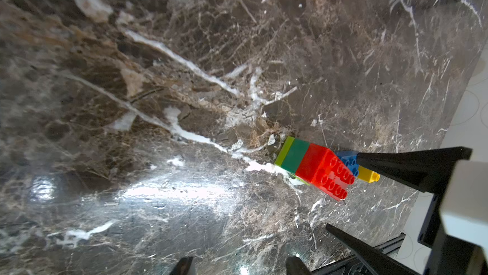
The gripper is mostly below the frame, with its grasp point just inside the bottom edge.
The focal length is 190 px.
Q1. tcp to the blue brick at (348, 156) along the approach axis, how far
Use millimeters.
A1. ~154 millimeters.

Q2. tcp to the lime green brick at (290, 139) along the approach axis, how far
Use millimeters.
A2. ~117 millimeters.

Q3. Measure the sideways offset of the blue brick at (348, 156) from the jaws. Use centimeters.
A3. Right by 14.1 centimeters.

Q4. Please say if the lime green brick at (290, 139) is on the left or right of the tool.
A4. Right.

